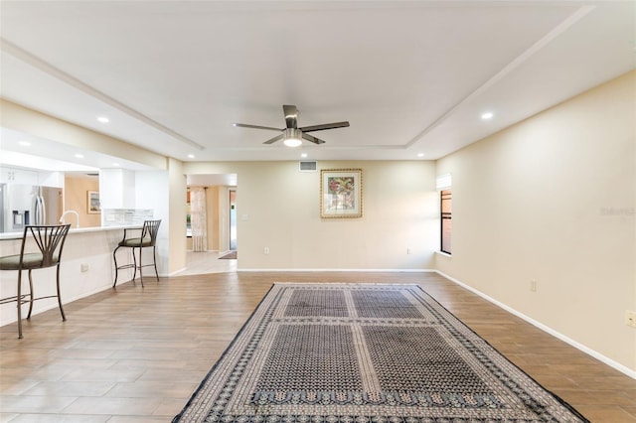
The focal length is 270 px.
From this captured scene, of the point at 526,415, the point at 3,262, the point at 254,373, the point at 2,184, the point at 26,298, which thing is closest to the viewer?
the point at 526,415

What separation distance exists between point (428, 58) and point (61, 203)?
281 inches

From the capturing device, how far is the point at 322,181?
5.66 metres

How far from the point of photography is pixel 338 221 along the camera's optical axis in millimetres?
5691

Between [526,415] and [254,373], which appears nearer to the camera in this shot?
[526,415]

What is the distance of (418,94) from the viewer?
2582 millimetres

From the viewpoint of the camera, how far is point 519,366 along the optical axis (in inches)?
84.2

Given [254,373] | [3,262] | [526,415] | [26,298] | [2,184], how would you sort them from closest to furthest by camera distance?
1. [526,415]
2. [254,373]
3. [3,262]
4. [26,298]
5. [2,184]

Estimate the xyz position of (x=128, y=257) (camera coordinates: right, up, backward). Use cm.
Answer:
(-352, -86, -493)

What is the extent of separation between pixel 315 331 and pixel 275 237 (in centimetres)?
314

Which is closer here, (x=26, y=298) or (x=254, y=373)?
(x=254, y=373)

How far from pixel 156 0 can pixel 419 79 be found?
1.94 metres

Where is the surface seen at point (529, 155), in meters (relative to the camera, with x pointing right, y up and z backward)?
(2.44, 0.65, -3.06)

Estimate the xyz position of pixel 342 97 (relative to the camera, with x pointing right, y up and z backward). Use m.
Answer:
(0.24, 1.14, -2.65)

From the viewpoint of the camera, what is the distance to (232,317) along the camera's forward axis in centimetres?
317

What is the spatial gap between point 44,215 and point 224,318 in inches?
176

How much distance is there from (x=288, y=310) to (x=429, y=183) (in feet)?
13.2

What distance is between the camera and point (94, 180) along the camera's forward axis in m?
6.93

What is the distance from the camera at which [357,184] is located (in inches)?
223

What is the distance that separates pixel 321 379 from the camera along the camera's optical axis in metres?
1.95

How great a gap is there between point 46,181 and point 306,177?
5.25 meters

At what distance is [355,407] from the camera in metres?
1.67

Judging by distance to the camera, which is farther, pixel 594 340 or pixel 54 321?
pixel 54 321
